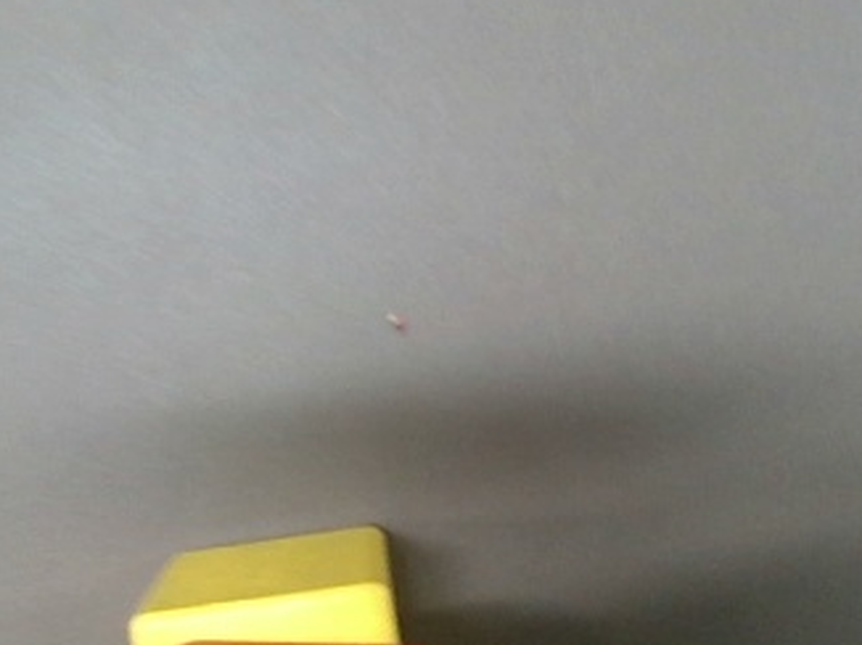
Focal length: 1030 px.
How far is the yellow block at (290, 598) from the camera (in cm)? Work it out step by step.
Physical size ≈ 5.4 cm
Opposite edges: (128, 629), (393, 579)
Apparent size = sqrt((393 - 128)^2 + (629 - 579)^2) = 270 px
Distance from the camera = focal length * physical size / apparent size = 1030 * 5.4 / 270 = 20.6 cm
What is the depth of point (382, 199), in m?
0.230
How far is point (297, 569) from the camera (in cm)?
21.6
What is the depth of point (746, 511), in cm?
23.6
